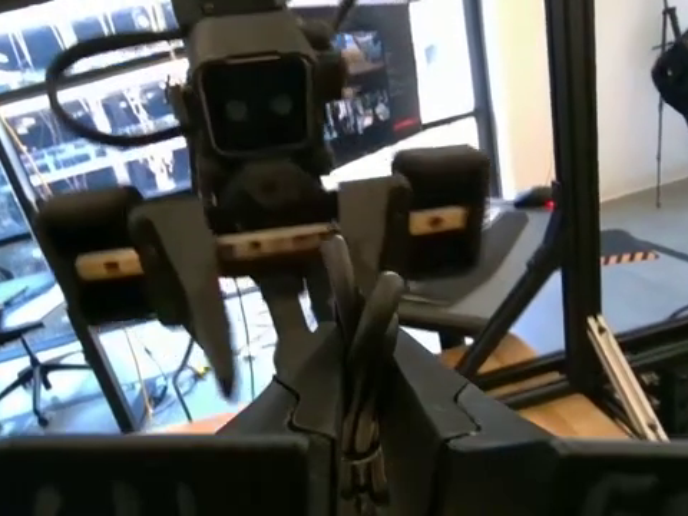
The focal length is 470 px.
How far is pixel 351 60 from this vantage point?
1.042 meters

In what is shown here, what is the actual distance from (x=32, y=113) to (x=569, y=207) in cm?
327.1

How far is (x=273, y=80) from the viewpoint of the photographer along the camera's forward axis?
0.181m

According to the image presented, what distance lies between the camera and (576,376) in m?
0.639

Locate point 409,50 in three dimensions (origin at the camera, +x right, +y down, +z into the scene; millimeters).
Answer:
(167, -538, 1221)

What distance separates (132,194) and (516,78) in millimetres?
3443

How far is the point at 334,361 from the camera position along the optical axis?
83 mm

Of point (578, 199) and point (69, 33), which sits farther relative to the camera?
point (69, 33)

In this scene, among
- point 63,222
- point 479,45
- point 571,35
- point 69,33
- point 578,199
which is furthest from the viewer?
point 479,45

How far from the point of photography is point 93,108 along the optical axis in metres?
2.860

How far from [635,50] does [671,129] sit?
608mm

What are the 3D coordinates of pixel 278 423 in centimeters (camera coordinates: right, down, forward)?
(-0.9, 2.2, 6.1)

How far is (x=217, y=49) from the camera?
176 mm

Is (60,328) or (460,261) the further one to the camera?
(60,328)

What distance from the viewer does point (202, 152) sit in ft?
0.650

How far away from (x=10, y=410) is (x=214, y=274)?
312.5 cm

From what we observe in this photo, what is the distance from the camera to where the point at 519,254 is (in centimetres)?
91.4

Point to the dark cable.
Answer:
(353, 357)
